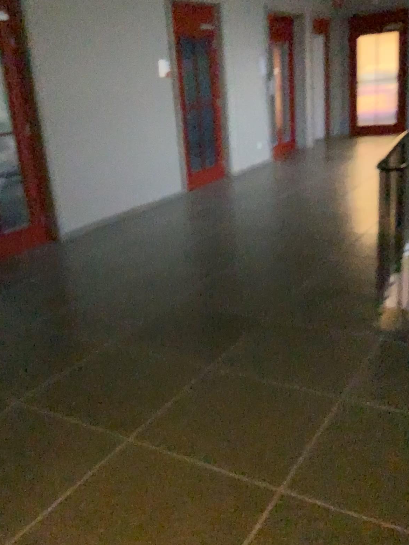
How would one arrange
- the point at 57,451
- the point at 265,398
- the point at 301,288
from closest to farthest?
the point at 57,451
the point at 265,398
the point at 301,288

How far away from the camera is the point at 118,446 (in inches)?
92.3

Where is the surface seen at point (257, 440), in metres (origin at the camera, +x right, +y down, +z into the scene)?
(0.21, 0.68, 2.32)

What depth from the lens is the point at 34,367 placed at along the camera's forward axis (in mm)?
3071

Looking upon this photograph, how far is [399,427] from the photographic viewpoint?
2.33 meters

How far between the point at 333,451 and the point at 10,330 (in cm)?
221

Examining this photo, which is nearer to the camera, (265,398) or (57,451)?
(57,451)

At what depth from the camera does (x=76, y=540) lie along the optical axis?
6.15 ft

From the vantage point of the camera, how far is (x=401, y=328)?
315cm

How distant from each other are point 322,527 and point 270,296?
206 cm

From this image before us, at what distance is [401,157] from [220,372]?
1.82 m

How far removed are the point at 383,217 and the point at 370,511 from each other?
198 cm

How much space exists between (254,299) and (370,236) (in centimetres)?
172

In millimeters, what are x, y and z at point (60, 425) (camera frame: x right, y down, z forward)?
(-640, 678, 2518)

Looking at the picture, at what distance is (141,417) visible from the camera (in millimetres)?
2537

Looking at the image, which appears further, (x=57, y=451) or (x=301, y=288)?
(x=301, y=288)

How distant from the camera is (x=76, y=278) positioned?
4.46 m

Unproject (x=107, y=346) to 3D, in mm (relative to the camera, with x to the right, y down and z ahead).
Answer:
(-558, 425, 3256)

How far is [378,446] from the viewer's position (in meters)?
2.23

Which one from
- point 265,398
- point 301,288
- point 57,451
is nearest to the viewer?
point 57,451

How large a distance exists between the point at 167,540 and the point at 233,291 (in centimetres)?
224

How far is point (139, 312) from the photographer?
12.2ft
